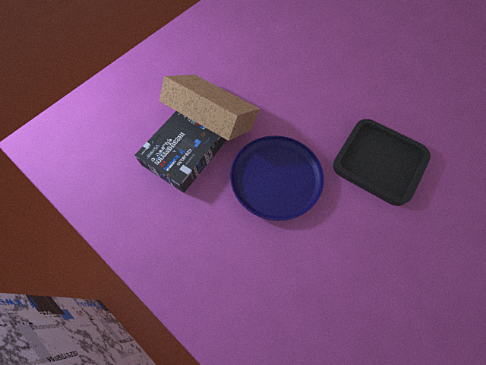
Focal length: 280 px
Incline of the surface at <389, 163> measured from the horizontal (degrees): 0
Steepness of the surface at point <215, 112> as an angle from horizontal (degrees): 52
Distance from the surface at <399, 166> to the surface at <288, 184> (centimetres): 16.7
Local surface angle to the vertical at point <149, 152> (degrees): 90
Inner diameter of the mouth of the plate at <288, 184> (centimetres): 12.8
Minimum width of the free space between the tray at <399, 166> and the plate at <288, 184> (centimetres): 2.2
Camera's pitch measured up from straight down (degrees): 24
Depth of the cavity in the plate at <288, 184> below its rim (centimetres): 1.0
